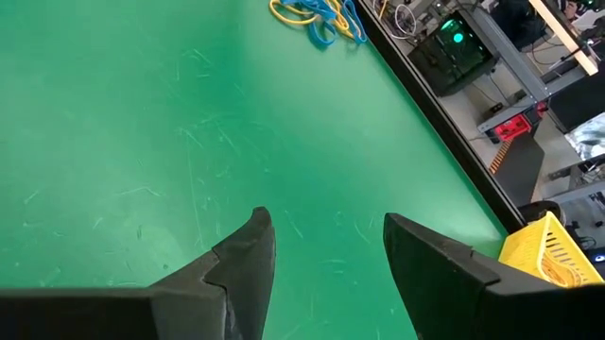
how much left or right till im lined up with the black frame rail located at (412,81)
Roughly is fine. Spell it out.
right thirteen centimetres
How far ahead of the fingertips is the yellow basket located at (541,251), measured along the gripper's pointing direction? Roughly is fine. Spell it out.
fifteen centimetres
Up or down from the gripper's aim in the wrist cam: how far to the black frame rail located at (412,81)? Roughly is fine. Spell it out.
up two centimetres
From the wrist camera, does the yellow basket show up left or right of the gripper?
right
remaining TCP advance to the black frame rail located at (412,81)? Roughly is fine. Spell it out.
thirty-three centimetres
